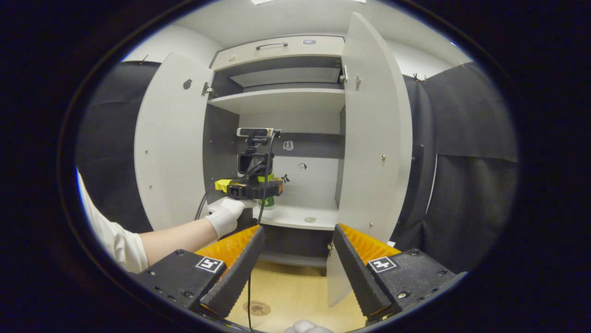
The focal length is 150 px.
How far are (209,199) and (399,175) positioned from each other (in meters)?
0.578

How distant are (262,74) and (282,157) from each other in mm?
434

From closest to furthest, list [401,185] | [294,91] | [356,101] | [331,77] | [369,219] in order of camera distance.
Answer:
[401,185], [369,219], [356,101], [294,91], [331,77]

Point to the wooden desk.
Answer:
(295, 296)

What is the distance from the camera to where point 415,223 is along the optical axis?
2.600 feet

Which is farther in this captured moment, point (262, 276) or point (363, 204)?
point (262, 276)

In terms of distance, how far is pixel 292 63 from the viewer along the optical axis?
0.404 m

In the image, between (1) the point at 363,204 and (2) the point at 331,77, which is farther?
(2) the point at 331,77

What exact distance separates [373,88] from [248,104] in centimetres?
46.6

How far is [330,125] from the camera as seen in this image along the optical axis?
59.7 centimetres

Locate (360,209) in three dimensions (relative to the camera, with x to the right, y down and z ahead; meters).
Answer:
(0.115, 0.080, 0.240)

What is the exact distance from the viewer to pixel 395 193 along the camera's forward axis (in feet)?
0.419

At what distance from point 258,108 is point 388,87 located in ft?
1.764

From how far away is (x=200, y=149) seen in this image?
1.378 feet

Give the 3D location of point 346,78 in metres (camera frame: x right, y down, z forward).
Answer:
(0.138, -0.287, 0.319)

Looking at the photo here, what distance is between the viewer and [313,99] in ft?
1.420

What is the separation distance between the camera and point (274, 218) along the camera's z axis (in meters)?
0.465

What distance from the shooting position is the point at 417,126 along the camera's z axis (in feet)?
2.166
